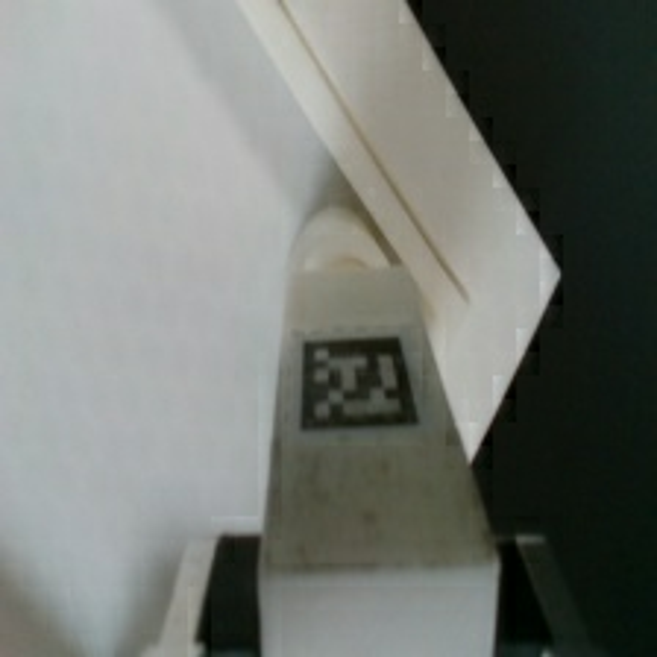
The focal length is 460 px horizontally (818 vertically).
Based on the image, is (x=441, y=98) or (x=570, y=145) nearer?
(x=441, y=98)

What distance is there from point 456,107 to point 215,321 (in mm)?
82

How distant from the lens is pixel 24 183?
13.5 cm

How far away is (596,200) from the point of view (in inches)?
6.42

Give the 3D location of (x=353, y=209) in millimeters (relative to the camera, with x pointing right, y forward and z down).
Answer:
(6, 148, -20)

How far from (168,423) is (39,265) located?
0.152ft

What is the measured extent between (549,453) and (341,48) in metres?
0.12

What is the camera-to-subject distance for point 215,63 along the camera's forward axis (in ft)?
0.45

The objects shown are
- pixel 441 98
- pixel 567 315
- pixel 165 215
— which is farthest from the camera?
pixel 567 315

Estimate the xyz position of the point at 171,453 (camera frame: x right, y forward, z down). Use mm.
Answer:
(-54, 154, 24)

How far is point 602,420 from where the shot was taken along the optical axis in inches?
7.03

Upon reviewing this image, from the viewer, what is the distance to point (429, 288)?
0.429 ft

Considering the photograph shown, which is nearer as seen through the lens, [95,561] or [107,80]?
[107,80]

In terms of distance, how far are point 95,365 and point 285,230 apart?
6.5 cm

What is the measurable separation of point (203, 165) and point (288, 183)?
0.03 meters

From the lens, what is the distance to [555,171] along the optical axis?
0.522 ft

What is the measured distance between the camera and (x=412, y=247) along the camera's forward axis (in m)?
0.13

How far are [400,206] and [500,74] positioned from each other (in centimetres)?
5.2

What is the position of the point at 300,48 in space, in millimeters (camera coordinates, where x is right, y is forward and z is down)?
(-8, 116, -39)

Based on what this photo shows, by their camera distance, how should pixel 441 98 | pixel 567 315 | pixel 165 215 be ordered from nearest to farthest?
1. pixel 441 98
2. pixel 165 215
3. pixel 567 315

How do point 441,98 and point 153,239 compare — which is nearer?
point 441,98

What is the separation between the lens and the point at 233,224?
14.5 cm

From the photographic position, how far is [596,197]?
0.534 ft
